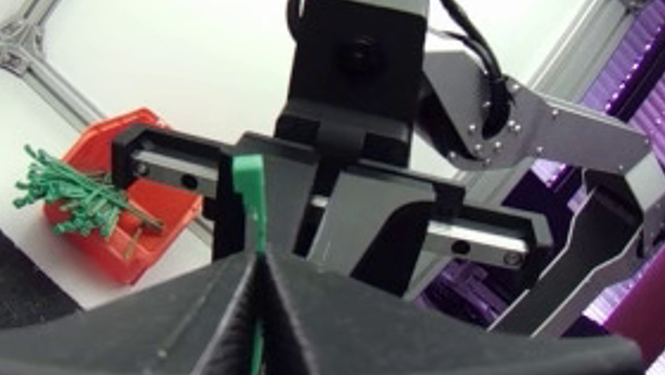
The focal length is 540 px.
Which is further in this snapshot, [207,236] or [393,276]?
[207,236]

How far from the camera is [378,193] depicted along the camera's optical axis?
16.2cm

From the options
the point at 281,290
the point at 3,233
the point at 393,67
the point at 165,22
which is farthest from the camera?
the point at 165,22

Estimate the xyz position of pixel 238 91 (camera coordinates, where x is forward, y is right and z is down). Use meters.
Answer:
(0.803, -0.142, -0.146)

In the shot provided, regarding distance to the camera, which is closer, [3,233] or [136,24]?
[3,233]

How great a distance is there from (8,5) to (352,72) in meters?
0.77

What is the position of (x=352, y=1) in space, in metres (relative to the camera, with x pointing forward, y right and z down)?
(0.169, 0.008, -0.060)

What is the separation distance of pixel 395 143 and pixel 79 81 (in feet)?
2.52

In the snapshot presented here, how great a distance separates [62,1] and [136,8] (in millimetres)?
138

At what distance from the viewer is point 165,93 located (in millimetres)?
804

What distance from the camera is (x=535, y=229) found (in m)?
0.18

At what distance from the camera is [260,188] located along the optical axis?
10.4 cm

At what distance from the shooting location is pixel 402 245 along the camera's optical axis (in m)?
0.17

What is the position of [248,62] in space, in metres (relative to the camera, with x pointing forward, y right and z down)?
(0.794, -0.127, -0.189)

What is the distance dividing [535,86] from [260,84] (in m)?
0.42

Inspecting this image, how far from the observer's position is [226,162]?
0.17 m

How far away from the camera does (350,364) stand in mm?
49

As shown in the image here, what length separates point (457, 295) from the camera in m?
1.81

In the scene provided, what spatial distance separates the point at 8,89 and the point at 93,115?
0.472 ft

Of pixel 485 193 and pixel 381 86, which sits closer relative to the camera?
pixel 381 86

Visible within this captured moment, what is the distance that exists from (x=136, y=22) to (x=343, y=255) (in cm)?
76.0

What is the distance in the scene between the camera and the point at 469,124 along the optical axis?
281mm

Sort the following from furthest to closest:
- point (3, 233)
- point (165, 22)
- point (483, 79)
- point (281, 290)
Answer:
1. point (165, 22)
2. point (3, 233)
3. point (483, 79)
4. point (281, 290)
